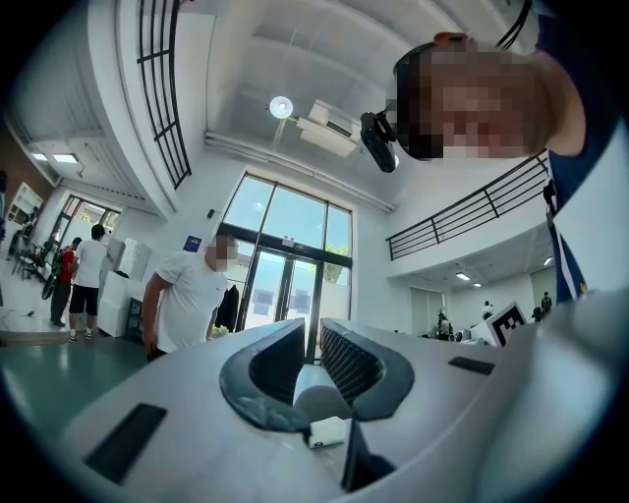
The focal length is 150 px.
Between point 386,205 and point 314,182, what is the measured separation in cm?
256.3

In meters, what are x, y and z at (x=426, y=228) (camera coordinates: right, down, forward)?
(3.083, -0.525, 3.425)

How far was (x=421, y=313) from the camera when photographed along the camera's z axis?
14.044 feet

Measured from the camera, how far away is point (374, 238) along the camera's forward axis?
4.466 m

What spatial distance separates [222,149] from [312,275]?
13.927 feet

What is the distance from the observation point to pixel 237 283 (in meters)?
2.677

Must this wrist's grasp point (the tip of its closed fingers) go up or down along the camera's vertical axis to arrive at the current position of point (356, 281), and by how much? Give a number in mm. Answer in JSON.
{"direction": "down", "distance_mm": 822}

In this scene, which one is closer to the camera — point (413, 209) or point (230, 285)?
point (230, 285)

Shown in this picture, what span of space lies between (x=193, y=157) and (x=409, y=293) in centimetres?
733.4

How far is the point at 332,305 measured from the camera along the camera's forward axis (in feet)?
11.419

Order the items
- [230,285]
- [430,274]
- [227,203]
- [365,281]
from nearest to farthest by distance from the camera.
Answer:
1. [230,285]
2. [227,203]
3. [365,281]
4. [430,274]

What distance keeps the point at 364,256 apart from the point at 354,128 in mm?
3370

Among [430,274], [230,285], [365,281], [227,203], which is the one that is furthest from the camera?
[430,274]

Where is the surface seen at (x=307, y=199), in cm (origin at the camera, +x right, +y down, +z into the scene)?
(-14.7, -142.9, 429.3)

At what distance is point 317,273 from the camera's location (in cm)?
359.1

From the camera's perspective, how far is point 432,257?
306.9cm

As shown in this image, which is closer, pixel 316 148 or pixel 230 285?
pixel 230 285

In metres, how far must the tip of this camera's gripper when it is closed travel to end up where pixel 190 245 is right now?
3.287

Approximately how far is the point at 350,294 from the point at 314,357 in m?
1.780

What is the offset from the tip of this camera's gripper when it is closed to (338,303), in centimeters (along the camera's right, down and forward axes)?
(65.7, 133.7, 344.8)

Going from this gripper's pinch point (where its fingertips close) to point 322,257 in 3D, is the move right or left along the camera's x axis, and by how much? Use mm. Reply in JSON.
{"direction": "right", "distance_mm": 268}

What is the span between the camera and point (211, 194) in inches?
113.67

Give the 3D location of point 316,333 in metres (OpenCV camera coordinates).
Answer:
(0.111, 1.944, 3.078)

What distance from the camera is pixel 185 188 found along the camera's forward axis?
263.0 cm

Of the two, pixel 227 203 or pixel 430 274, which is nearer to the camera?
pixel 227 203

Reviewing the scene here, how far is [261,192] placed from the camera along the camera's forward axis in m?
3.766

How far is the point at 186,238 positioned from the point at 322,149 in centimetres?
427.6
